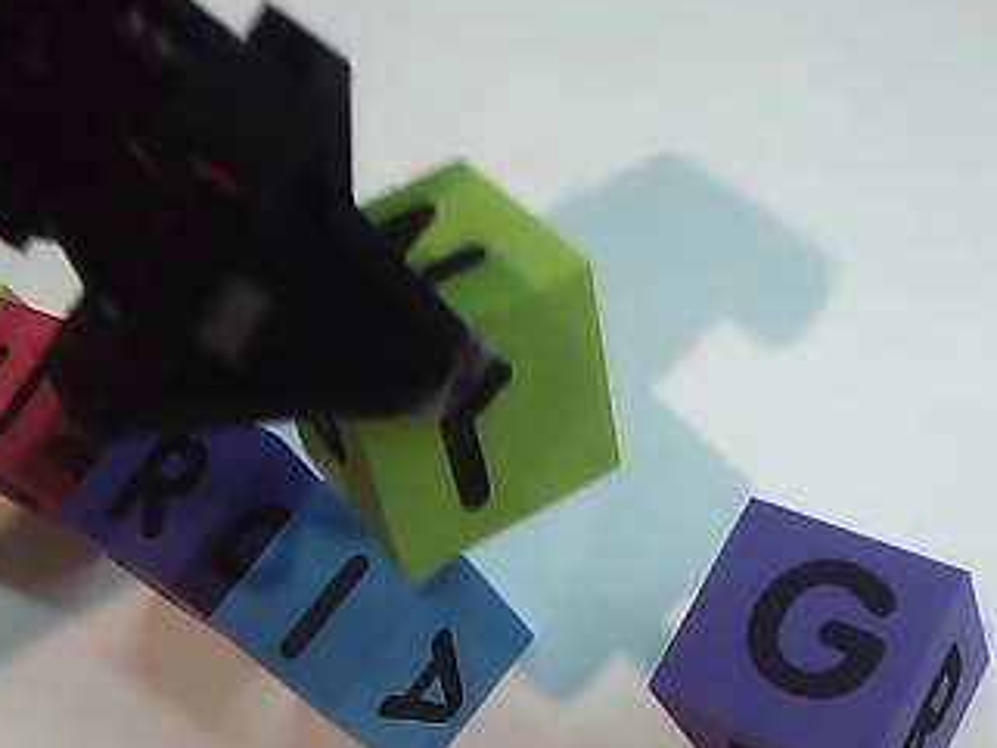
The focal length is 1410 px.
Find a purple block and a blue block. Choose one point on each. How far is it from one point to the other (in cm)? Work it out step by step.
Purple block: at (827, 656), depth ≈ 29.4 cm
Blue block: at (386, 656), depth ≈ 36.0 cm
Offset in the image plane ≈ 9.6 cm
Depth offset = 36.0 − 29.4 = 6.6 cm
Total distance = √(offset in the image plane² + depth offset²) = √(9.6² + 6.6²) = 11.6 cm
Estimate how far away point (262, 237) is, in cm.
20.2
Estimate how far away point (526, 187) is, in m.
0.457
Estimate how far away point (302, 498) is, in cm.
36.9
